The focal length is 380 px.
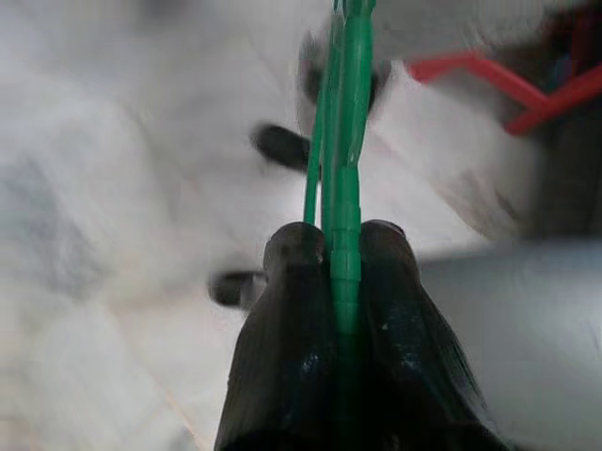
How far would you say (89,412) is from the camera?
61.7 cm

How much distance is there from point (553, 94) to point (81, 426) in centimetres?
113.1

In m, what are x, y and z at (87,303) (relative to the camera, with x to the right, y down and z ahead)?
(-0.351, 0.122, 0.621)

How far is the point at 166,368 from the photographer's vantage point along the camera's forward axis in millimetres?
650

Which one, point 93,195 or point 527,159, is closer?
point 93,195

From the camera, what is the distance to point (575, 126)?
94.9 cm

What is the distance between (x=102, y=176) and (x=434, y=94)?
2.335 ft

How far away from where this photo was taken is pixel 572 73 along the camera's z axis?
2.946ft

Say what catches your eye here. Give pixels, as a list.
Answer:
- green hanger [344,142]

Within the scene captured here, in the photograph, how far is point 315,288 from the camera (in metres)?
0.067

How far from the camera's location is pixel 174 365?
2.142 ft

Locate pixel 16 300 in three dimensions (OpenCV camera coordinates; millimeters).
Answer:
(-448, 111, 594)

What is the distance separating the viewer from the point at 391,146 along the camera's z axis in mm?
812

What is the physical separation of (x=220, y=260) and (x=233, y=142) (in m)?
0.218

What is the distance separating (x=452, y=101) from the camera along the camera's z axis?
864 millimetres

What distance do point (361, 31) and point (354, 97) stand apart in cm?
1.5

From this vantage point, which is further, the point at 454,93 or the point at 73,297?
the point at 454,93
